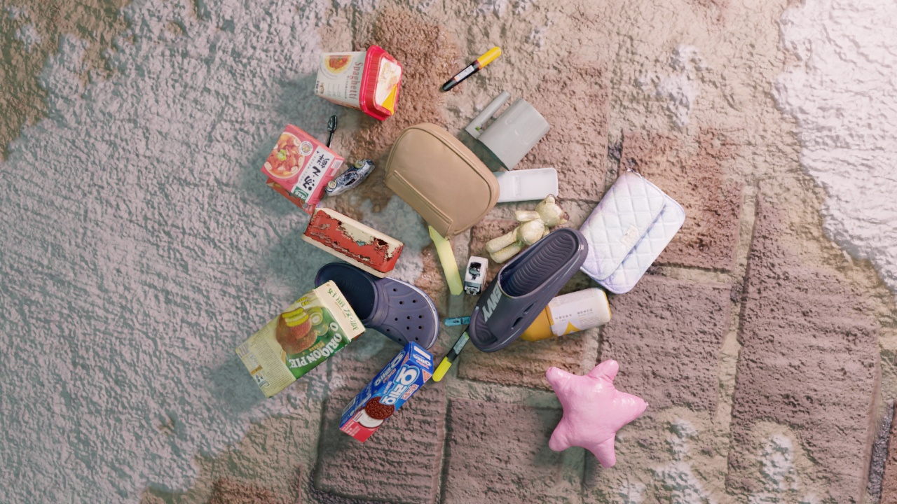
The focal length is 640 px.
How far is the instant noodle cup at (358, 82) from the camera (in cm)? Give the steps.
Edge pixels: (315, 83), (401, 82)
Actual span across the view ≈ 15.3 cm
Span in pixels = √((401 − 315)² + (83 − 82)²) = 86 px
Distance from the camera = focal length × actual span / span in pixels = 640 × 15.3 / 86 = 113.9 cm
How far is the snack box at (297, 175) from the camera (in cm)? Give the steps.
Edge pixels: (266, 158), (323, 195)
Actual span across the view ≈ 12.4 cm
Span in pixels = √((323 − 266)² + (195 − 158)²) = 68 px
Distance from the camera = focal length × actual span / span in pixels = 640 × 12.4 / 68 = 116.7 cm
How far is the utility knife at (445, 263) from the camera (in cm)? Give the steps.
Edge pixels: (433, 227), (457, 295)
Actual span across the view ≈ 13.3 cm
Span in pixels = √((457 − 433)² + (295 − 227)²) = 72 px
Distance from the camera = focal length × actual span / span in pixels = 640 × 13.3 / 72 = 118.2 cm
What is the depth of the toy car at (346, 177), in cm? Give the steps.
Edge pixels: (326, 196), (372, 161)
Actual span across the view ≈ 10.6 cm
Span in pixels = √((372 − 326)² + (196 − 161)²) = 58 px
Distance from the camera = focal length × actual span / span in pixels = 640 × 10.6 / 58 = 117.0 cm
